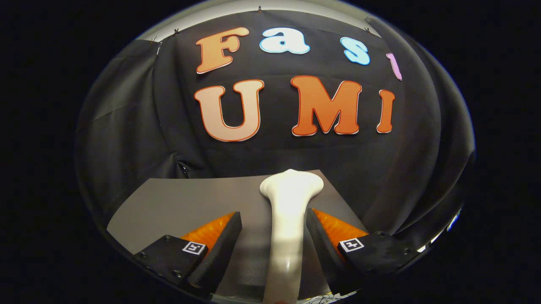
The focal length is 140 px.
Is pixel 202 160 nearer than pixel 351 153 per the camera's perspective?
No

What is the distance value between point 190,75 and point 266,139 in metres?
0.618

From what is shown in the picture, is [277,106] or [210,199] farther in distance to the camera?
[277,106]

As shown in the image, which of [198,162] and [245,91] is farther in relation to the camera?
[198,162]

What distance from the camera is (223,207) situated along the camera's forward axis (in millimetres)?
238

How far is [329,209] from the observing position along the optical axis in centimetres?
21.6

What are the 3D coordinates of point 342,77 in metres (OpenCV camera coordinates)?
(0.353, -0.468, 0.530)

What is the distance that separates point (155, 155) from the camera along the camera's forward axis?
0.590 metres

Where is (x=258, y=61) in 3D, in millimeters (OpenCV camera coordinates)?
(-72, -543, 520)

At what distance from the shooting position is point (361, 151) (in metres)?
0.704

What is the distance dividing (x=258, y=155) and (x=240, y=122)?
224 mm

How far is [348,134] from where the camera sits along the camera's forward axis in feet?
2.182

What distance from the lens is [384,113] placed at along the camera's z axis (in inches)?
23.63

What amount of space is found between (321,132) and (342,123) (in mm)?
133

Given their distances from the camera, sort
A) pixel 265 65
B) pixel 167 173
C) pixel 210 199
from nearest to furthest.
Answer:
pixel 210 199, pixel 265 65, pixel 167 173

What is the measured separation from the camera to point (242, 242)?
161 millimetres

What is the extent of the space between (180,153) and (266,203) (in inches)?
30.76

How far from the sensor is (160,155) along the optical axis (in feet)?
2.071

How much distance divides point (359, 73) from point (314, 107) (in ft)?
1.275

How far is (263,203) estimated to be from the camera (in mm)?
251

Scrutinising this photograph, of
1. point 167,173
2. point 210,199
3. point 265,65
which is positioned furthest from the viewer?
point 167,173

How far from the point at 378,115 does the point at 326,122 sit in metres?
0.367

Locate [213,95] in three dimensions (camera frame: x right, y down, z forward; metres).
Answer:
(-0.301, -0.357, 0.584)
